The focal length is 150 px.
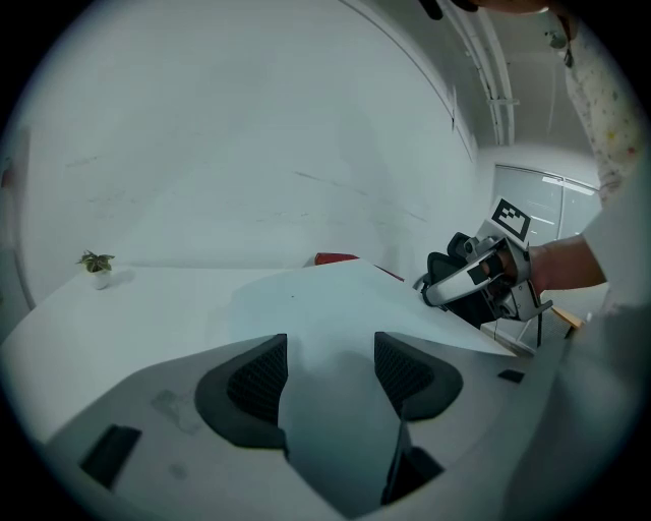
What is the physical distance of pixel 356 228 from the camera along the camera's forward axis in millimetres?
659

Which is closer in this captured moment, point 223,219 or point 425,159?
point 223,219

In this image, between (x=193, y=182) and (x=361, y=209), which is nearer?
(x=193, y=182)

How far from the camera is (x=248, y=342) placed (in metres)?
0.072

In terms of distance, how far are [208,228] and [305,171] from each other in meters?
0.350

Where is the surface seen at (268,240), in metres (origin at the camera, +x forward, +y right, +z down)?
(0.475, -0.193, -0.059)

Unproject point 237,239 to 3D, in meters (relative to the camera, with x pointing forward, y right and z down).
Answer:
(0.422, -0.272, -0.058)

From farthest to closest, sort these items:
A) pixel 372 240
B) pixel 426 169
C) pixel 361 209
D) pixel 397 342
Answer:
pixel 426 169 > pixel 372 240 > pixel 361 209 > pixel 397 342

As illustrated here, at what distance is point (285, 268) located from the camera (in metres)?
0.537

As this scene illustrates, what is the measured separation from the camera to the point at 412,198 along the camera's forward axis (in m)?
0.829

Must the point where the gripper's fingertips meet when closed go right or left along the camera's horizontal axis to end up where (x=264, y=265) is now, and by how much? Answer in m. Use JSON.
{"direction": "left", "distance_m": 0.218}

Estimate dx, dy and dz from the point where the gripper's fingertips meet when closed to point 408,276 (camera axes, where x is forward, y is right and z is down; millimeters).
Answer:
(964, 598, 77)

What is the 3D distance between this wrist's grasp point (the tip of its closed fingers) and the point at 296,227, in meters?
0.451

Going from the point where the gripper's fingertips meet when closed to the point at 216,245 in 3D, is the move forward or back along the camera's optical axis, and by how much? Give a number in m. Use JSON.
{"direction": "forward", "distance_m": 0.281}

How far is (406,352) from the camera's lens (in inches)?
2.45

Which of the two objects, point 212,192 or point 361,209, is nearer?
point 212,192

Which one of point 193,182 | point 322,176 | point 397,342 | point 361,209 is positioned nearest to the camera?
point 397,342

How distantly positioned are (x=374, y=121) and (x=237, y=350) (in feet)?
2.744

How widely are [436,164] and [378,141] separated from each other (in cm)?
69.0

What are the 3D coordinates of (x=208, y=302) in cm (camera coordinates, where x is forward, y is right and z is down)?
(25.3, -23.7, 8.7)

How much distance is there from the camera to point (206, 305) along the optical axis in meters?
0.245

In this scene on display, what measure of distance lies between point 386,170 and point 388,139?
0.154 meters

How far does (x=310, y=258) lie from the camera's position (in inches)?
22.92

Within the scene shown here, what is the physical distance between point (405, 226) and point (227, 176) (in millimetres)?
907

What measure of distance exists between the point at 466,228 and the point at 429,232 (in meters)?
1.589

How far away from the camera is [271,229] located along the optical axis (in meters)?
0.471

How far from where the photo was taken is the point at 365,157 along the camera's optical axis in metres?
0.566
